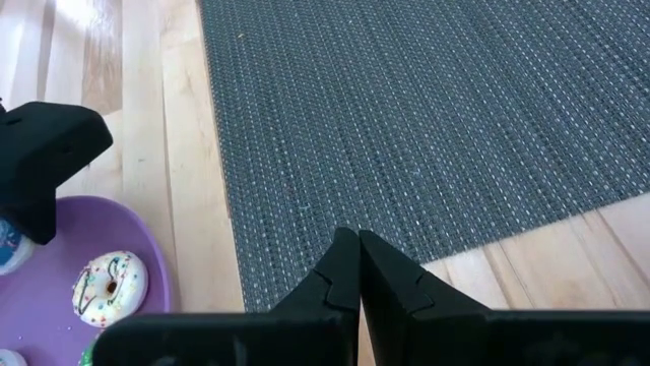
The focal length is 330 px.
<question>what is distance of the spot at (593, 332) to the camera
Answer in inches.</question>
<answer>Approximately 1.4 inches.</answer>
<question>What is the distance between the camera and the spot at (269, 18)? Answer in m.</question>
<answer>Approximately 0.314 meters.</answer>
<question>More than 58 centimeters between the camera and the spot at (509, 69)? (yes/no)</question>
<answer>No.</answer>
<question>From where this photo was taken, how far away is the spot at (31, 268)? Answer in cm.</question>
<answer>Approximately 24.6 centimeters.</answer>
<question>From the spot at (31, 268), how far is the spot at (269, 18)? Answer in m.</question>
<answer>Approximately 0.285 meters.</answer>
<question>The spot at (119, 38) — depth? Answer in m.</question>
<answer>Approximately 0.351 meters.</answer>
